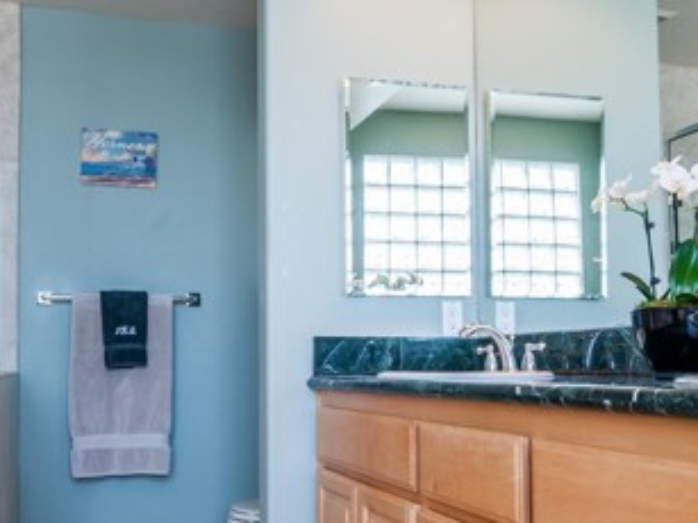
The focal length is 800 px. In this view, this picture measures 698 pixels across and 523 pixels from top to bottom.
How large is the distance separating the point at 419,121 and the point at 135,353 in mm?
1358

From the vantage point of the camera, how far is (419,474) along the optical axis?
5.13 feet

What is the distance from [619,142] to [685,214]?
0.32 metres

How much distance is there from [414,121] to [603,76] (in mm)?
573

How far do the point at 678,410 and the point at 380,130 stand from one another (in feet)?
5.48

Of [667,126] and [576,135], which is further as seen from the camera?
[576,135]

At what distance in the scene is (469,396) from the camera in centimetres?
138

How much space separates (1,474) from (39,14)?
188 centimetres

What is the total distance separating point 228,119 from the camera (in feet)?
11.0

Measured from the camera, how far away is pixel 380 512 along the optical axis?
1731mm

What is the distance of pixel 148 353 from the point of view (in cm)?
302

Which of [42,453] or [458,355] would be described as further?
[42,453]

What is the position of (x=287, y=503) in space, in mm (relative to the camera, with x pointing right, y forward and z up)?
(-176, 2216, -691)

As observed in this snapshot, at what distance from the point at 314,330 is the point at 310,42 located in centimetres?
85

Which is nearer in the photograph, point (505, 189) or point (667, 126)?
point (667, 126)

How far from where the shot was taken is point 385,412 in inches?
69.4

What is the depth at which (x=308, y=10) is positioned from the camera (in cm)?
241

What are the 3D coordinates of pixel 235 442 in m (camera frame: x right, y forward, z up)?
(-0.47, 3.19, -0.74)

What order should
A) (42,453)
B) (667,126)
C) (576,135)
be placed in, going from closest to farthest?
(667,126) < (576,135) < (42,453)

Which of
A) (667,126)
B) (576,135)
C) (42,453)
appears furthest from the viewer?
(42,453)

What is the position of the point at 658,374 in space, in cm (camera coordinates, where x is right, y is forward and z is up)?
(60, 159, -22)

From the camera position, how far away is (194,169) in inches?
128

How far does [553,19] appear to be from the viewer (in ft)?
7.84
